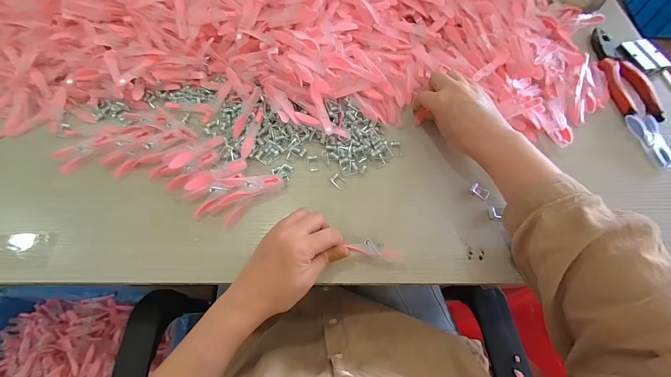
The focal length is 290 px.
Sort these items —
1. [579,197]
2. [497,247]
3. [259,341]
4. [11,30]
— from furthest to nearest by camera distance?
[11,30] > [259,341] > [497,247] > [579,197]

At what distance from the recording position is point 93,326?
2.050ft

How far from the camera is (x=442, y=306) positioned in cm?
42.3

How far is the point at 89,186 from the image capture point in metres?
0.406

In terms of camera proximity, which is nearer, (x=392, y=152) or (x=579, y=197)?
(x=579, y=197)

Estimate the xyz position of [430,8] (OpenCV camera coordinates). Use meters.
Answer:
(0.160, -0.303, 0.495)

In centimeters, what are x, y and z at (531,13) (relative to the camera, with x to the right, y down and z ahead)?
(32.8, -29.2, 49.0)

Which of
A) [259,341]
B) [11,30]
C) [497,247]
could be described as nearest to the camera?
[497,247]

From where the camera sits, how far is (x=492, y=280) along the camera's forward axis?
32.5 centimetres

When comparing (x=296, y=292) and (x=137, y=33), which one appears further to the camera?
(x=137, y=33)

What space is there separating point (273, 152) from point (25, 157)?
37.3 cm

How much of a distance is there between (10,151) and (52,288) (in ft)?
1.362

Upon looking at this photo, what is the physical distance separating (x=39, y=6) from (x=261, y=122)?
0.411 meters

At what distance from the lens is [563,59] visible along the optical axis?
460 millimetres

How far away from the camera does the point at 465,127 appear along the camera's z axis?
0.334 meters

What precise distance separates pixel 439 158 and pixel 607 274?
21.0 cm

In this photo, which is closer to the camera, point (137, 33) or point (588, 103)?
point (588, 103)

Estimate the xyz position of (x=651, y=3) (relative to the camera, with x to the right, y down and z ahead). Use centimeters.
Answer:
(175.1, -102.8, 162.9)

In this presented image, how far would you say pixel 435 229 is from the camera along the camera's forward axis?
0.353m

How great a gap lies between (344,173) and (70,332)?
688 mm

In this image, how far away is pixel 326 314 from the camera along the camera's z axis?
0.403 metres

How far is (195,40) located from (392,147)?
353 mm

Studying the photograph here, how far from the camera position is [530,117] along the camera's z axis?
1.307 ft
